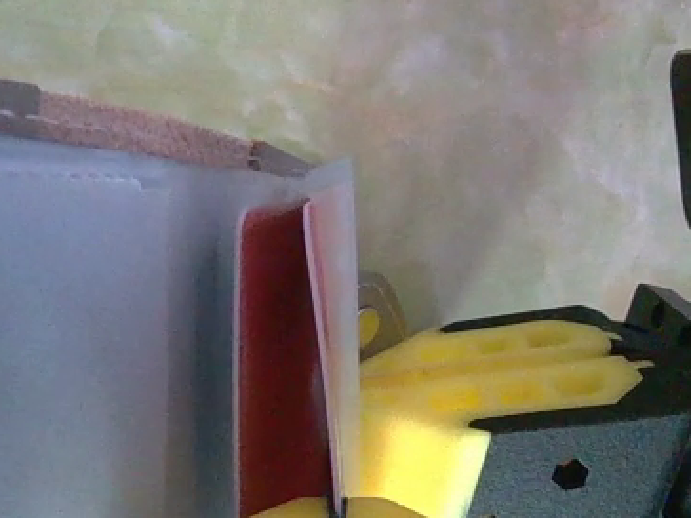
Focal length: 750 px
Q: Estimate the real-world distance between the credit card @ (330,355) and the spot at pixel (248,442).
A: 19 millimeters
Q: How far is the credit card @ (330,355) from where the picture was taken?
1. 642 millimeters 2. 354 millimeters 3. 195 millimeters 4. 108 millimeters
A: 4
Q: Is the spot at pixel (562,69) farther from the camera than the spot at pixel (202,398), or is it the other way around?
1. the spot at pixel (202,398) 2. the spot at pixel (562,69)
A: 2
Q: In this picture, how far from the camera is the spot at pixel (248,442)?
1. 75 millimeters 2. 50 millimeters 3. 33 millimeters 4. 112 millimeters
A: 4
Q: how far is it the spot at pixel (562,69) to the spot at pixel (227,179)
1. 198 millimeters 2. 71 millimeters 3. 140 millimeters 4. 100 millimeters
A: 3
